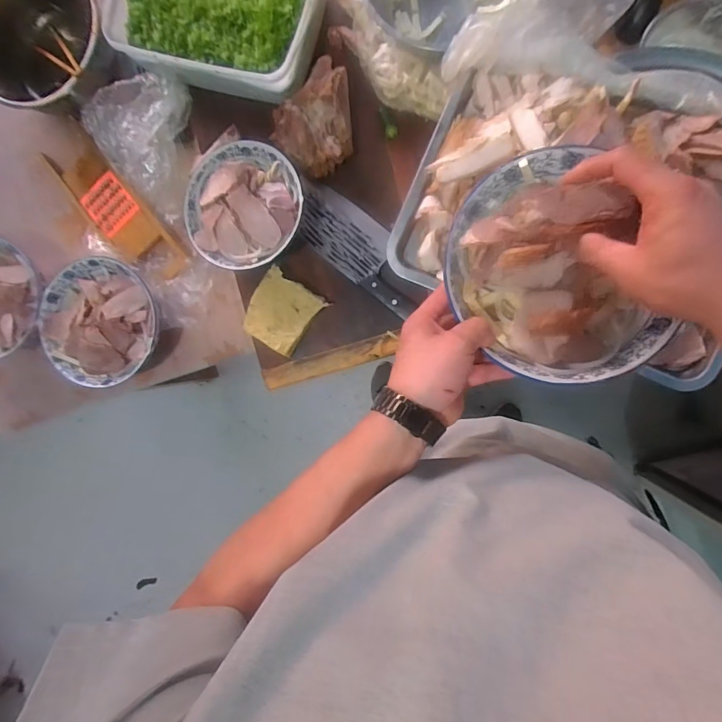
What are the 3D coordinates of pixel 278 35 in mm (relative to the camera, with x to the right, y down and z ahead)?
(-120, -471, 647)

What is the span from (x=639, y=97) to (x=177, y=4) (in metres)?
0.655

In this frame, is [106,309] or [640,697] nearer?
[640,697]

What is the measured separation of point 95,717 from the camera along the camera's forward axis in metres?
0.258

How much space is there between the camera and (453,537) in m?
0.289

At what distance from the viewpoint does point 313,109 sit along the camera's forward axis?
0.661 meters

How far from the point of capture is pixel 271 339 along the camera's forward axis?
711mm

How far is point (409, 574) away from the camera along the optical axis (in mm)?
260

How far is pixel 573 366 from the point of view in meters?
0.398

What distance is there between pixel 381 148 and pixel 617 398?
1154 millimetres

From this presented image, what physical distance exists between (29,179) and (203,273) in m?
0.459

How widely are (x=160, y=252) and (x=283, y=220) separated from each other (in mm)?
306

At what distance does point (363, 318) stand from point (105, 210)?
0.520 meters

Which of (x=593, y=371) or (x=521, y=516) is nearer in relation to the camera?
(x=521, y=516)

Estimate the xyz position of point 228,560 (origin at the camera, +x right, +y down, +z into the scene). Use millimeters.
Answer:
(-109, 164, 367)

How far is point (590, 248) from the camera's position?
34.5cm

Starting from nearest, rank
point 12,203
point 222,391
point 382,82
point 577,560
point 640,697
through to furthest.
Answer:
point 640,697 < point 577,560 < point 382,82 < point 12,203 < point 222,391

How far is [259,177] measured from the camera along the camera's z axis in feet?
2.178

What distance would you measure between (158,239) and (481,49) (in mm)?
617

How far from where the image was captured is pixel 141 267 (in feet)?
2.608

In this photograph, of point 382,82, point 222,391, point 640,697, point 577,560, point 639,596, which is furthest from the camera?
point 222,391

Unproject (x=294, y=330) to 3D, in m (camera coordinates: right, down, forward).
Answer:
(-0.105, -0.048, 0.708)

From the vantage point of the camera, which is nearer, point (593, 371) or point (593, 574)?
point (593, 574)
